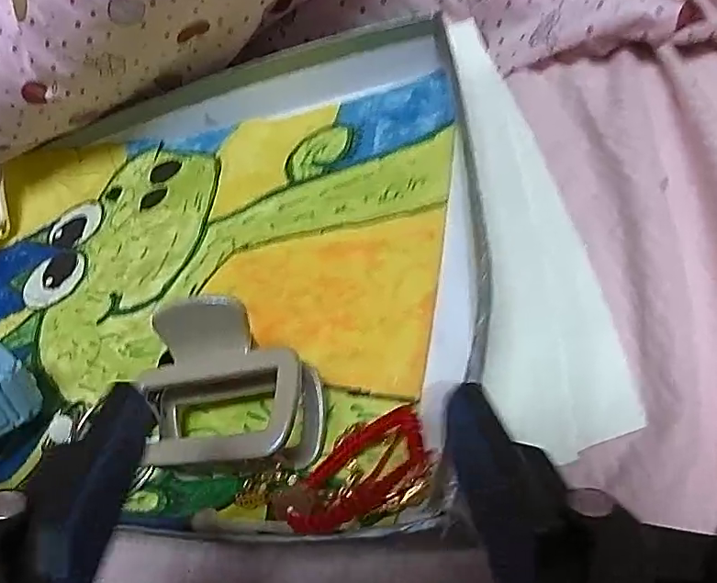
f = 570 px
Prompt: Give me the range from the camera to pixel (178, 465).
Response: 15.7 cm.

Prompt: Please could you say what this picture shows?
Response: It shows a gripper above a shallow box that holds a beige hair clip and a few other small items on a drawing of a green cartoon creature, all set on pink fabric.

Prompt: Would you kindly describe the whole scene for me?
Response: A shallow box or lid with a colourful picture of a smiling green cartoon creature inside it rests on pink fabric. A beige claw hair clip, a red and gold item and a partly visible light blue object lie on the picture, and some white paper sticks out beside the box. Two dark gripper fingers reach in from the bottom of the view.

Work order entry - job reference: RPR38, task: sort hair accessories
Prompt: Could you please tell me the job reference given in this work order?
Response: The job reference is RPR38.

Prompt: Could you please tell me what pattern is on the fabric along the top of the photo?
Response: Scattered spots and small specks

